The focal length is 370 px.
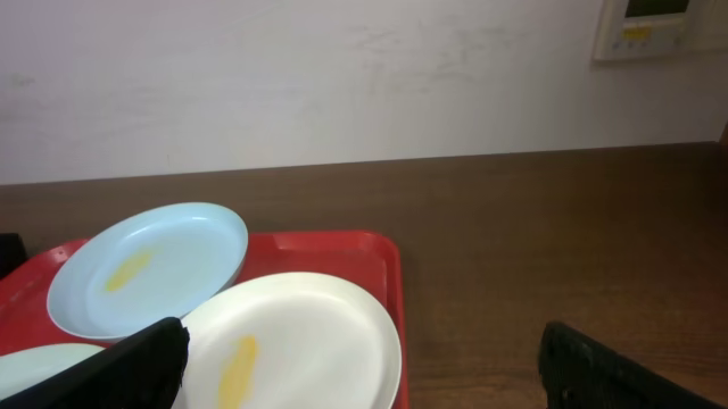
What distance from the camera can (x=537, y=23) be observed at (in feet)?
1.722

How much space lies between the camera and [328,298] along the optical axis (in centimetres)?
33.1

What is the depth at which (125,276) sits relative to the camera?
1.245 ft

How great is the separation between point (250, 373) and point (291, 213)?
24.7cm

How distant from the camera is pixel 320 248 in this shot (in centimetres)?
41.2

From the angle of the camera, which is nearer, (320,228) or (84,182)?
(320,228)

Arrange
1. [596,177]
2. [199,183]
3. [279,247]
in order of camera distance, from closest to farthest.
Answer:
[279,247] < [596,177] < [199,183]

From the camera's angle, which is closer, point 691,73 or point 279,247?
point 279,247

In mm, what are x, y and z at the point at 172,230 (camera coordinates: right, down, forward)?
(-222, 32, 434)

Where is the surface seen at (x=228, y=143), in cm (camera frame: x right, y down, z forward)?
(-22.2, -9.9, 61.6)

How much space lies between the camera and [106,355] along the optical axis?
0.071 metres

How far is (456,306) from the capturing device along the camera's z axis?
329mm

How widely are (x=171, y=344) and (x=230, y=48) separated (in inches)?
21.52

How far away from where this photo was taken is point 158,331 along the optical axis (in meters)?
0.084

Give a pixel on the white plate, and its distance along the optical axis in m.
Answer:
(307,340), 0.301 m

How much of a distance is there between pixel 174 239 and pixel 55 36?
0.388m

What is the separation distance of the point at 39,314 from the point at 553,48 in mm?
709

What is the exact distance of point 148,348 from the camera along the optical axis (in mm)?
79
